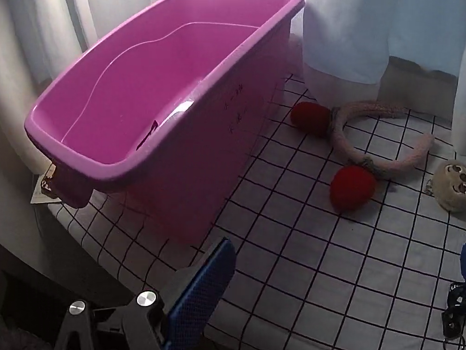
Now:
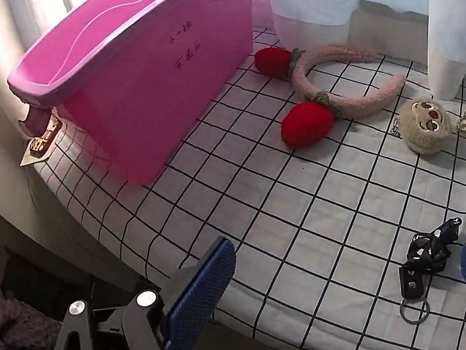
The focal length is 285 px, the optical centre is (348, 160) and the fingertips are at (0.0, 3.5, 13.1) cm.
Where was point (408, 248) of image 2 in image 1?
[447, 296]
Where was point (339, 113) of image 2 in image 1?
[380, 175]
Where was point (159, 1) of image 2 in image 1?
[222, 68]
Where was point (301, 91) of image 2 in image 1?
[345, 153]
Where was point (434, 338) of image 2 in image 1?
out of view
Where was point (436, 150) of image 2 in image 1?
[465, 208]
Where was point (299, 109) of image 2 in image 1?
[345, 173]
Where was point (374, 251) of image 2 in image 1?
[419, 301]
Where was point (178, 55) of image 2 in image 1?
[230, 120]
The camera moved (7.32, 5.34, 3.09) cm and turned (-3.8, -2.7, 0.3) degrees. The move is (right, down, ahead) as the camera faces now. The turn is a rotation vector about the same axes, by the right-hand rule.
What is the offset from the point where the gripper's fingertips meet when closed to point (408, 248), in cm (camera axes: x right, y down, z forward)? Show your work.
Same point in image 1: (447, 296)
Lens distortion: too large to triangulate
Estimated depth ≈ 27.5 cm
Right of the camera ≈ 6.1 cm
Down from the camera ≈ 9.0 cm
From the fingertips = (right, down, depth) − fingertips = (6.1, 9.0, 27.5) − (0.0, 3.5, 13.1) = (6.1, 5.5, 14.4) cm
Would closing now pinch that exact spot? no
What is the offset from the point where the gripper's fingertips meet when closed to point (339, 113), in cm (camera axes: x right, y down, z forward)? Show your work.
Same point in image 1: (380, 175)
Lens distortion: small
Without the rotation = (380, 175) rotated by (3.8, 2.7, -0.3) degrees = (394, 156)
Parallax in x = 394 − 339 = 55 px
Pixels from centre = 394 − 348 = 46 px
Depth = (focal length × move right − pixels from centre × move ahead) / parallax = (285 × 7.32 − 46 × 3.09) / 55 = (2086.2 − 142.14) / 55 = 1944.06 / 55 = 35.3 cm
Right of the camera = (x − centre x) × depth / focal length = (339 − 348) × 35.3 / 285 = -1.1 cm
Down from the camera = (y − centre y) × depth / focal length = (113 − 160) × 35.3 / 285 = -5.8 cm
From the fingertips = (right, down, depth) − fingertips = (-1.1, -5.8, 35.3) − (0.0, 3.5, 13.1) = (-1.1, -9.3, 22.2) cm
Would closing now pinch that exact spot? no
